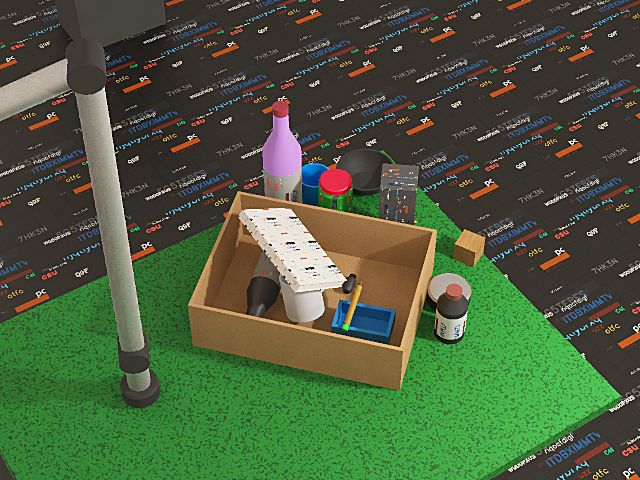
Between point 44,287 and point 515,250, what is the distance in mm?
1398

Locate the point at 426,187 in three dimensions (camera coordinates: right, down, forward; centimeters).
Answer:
(33.4, -16.5, 392.6)

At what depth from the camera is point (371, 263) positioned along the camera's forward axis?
249.4 centimetres

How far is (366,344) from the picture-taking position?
2216 mm

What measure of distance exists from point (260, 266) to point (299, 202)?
187 millimetres

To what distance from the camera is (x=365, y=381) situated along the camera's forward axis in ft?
7.54

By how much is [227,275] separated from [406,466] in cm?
54.9

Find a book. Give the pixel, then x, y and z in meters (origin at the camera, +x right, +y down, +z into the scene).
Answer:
[292,249], at (-0.051, 0.018, 2.315)

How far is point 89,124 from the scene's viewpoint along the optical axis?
5.800ft

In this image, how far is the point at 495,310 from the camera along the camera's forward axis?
241.7 centimetres

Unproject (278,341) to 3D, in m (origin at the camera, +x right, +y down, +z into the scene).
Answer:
(-0.076, 0.185, 2.280)

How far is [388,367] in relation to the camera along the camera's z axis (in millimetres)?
2249

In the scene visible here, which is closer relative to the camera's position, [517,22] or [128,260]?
[128,260]

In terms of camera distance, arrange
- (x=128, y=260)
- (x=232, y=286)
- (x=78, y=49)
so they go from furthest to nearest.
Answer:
(x=232, y=286) → (x=128, y=260) → (x=78, y=49)

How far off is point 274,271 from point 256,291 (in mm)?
59

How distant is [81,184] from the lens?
3937mm

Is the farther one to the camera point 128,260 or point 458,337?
point 458,337

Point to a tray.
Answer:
[365, 322]

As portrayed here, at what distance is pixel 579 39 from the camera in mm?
4415
